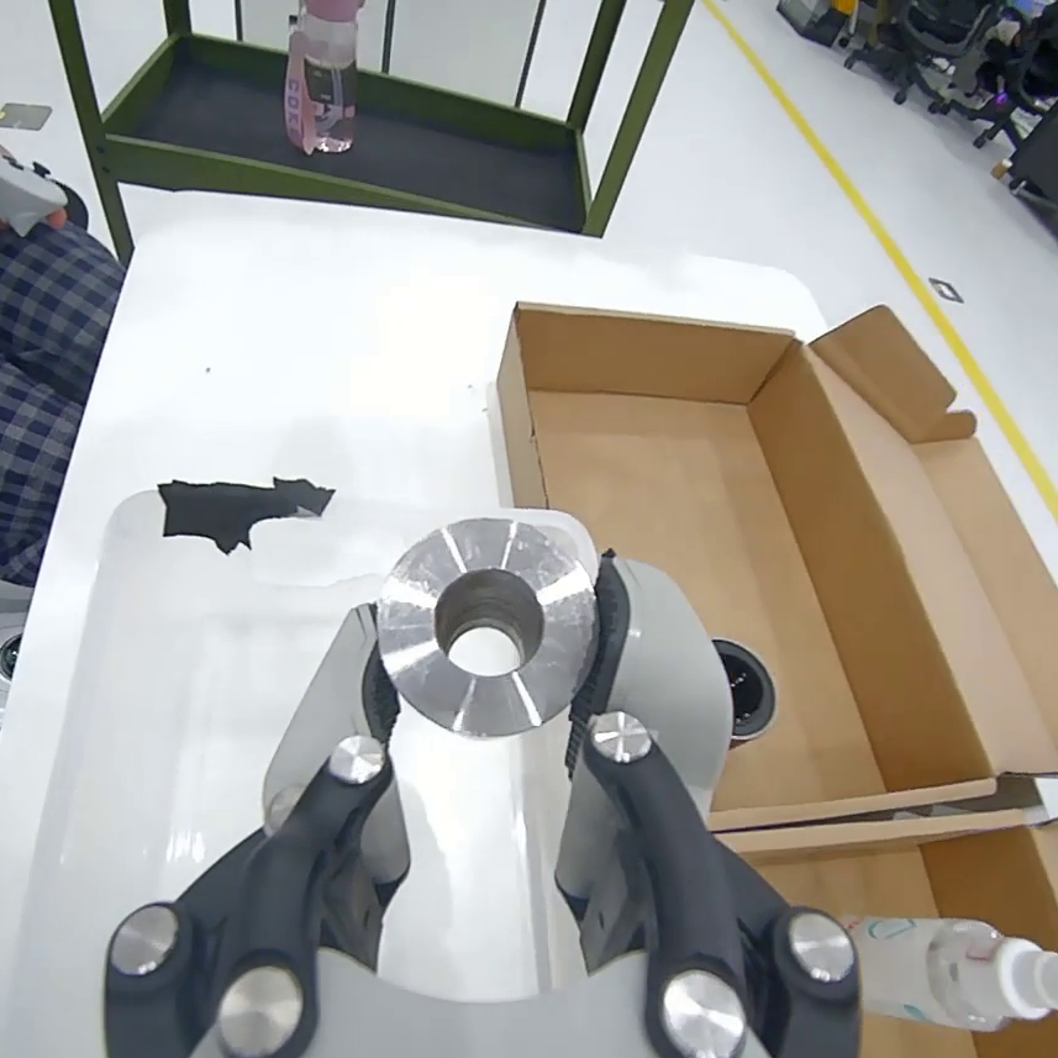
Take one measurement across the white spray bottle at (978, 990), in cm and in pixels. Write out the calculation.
True size ≈ 4.0 cm
Edge pixels: (977, 1032), (982, 921)
Size in pixels = √((982 - 977)² + (1032 - 921)²) = 111 px
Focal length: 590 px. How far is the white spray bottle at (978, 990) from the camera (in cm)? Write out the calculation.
Distance = focal length · true size / size in pixels = 590 · 4.0 / 111 = 21.3 cm
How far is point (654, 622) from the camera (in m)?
0.10
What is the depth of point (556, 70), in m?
2.06
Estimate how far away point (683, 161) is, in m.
1.95
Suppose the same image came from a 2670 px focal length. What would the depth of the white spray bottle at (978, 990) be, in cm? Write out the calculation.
Distance = focal length · true size / size in pixels = 2670 · 4.0 / 111 = 96.2 cm
